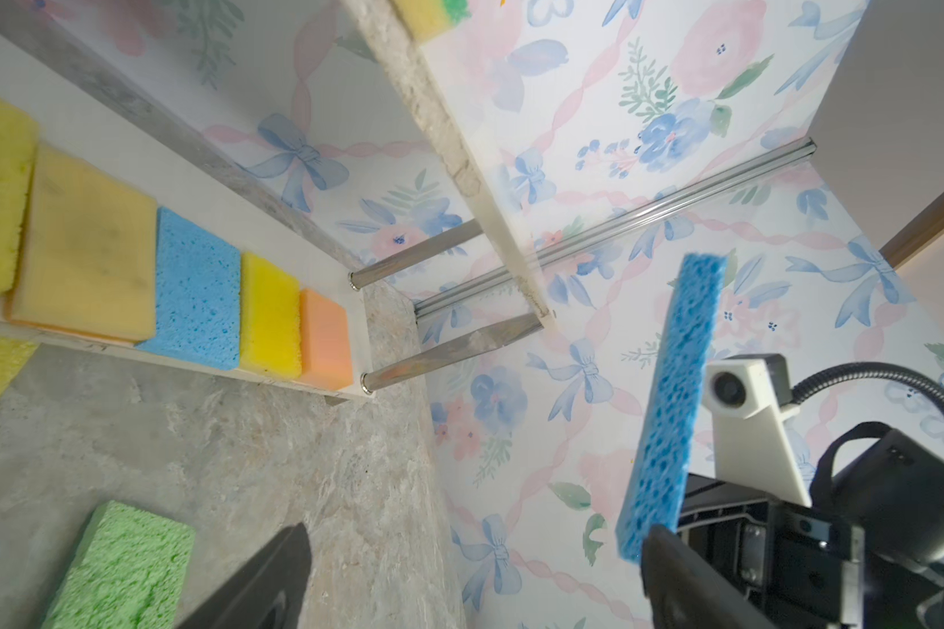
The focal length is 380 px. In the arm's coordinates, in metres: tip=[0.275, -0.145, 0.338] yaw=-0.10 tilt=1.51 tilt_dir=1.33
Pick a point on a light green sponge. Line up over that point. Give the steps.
Light green sponge: at (114, 607)
Where the gripper would land: left of the image
Error right in the image ≈ 0.075 m
Error up in the image ≈ 0.063 m
Image right, in the arm's axes = (cos(yaw), sin(yaw)) = (cos(-0.10), sin(-0.10)) = (0.995, -0.100)
Image up, in the arm's axes = (-sin(yaw), cos(yaw)) = (0.100, 0.995)
Move = error right × image right + error up × image up = 0.075 × (0.995, -0.100) + 0.063 × (0.100, 0.995) = (0.081, 0.055) m
Goal = tip + move = (0.275, -0.145) + (0.081, 0.055) = (0.356, -0.090) m
Distance to move = √(0.081² + 0.055²) = 0.098 m
Lined up to begin with (within 0.02 m)? 0.098 ≥ 0.02, so no
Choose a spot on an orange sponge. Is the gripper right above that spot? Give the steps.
Orange sponge: at (326, 344)
Where the gripper would land: left of the image
Error right in the image ≈ 0.090 m
Error up in the image ≈ 0.307 m
Image right, in the arm's axes = (cos(yaw), sin(yaw)) = (cos(-0.10), sin(-0.10)) = (0.995, -0.100)
Image up, in the arm's axes = (-sin(yaw), cos(yaw)) = (0.100, 0.995)
Move = error right × image right + error up × image up = 0.090 × (0.995, -0.100) + 0.307 × (0.100, 0.995) = (0.120, 0.296) m
Goal = tip + move = (0.275, -0.145) + (0.120, 0.296) = (0.395, 0.151) m
Distance to move = √(0.120² + 0.296²) = 0.319 m
Lined up (within 0.02 m)? 0.319 ≥ 0.02, so no
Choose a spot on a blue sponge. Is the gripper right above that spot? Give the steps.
Blue sponge: at (197, 335)
Where the gripper would land: left of the image
Error right in the image ≈ -0.012 m, ignoring height (the point only appears right of the landing spot because of the viewpoint)
Error up in the image ≈ 0.212 m
Image right, in the arm's axes = (cos(yaw), sin(yaw)) = (cos(-0.10), sin(-0.10)) = (0.995, -0.100)
Image up, in the arm's axes = (-sin(yaw), cos(yaw)) = (0.100, 0.995)
Move = error right × image right + error up × image up = -0.012 × (0.995, -0.100) + 0.212 × (0.100, 0.995) = (0.009, 0.212) m
Goal = tip + move = (0.275, -0.145) + (0.009, 0.212) = (0.284, 0.067) m
Distance to move = √(0.009² + 0.212²) = 0.212 m
Lined up (within 0.02 m)? 0.212 ≥ 0.02, so no
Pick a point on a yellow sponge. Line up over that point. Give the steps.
Yellow sponge: at (269, 287)
Where the gripper would land: left of the image
Error right in the image ≈ 0.005 m
Error up in the image ≈ 0.307 m
Image right, in the arm's axes = (cos(yaw), sin(yaw)) = (cos(-0.10), sin(-0.10)) = (0.995, -0.100)
Image up, in the arm's axes = (-sin(yaw), cos(yaw)) = (0.100, 0.995)
Move = error right × image right + error up × image up = 0.005 × (0.995, -0.100) + 0.307 × (0.100, 0.995) = (0.036, 0.305) m
Goal = tip + move = (0.275, -0.145) + (0.036, 0.305) = (0.311, 0.160) m
Distance to move = √(0.036² + 0.305²) = 0.307 m
Lined up to begin with (within 0.02 m)? 0.307 ≥ 0.02, so no
